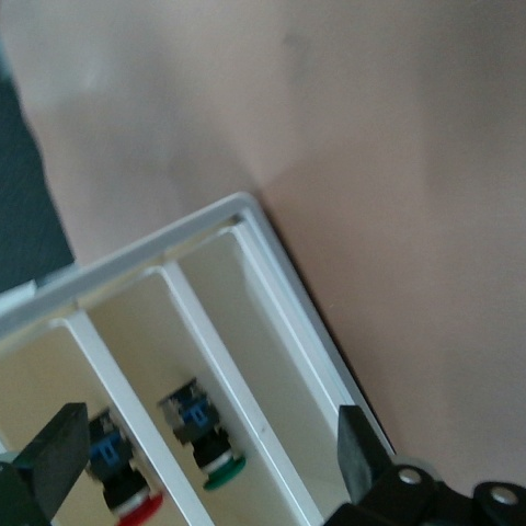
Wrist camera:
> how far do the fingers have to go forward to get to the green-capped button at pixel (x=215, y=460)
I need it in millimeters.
Roughly 149 mm.
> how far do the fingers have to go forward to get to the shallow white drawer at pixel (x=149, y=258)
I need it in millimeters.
Roughly 105 mm.
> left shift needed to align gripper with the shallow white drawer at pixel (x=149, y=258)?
yes
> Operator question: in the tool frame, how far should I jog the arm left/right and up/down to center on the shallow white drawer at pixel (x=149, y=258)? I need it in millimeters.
Left: 46 mm and up: 59 mm.
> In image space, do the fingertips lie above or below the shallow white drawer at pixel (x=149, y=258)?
Below.
